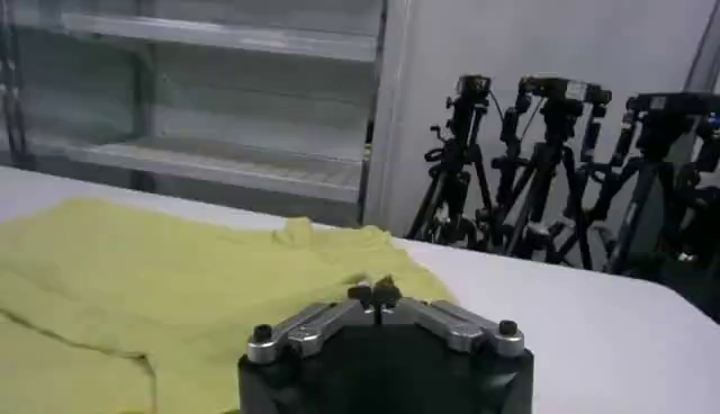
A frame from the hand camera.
How far back from the lens is the surface at 36,73? [inches] Just the number.
Answer:
40
Camera distance of the surface at 597,152? [inches] Just the number.
Answer:
54
If you measured straight from the surface at 36,73 to the surface at 433,86 with a ruler, what would you get? [inches] Just the number.
Answer:
48
From where this photo was taken, how far away is the surface at 174,267? [inches] Just the number.
Answer:
15
Need to know if the surface at 433,86 is further from the camera than the surface at 645,239.
Answer:
Yes.
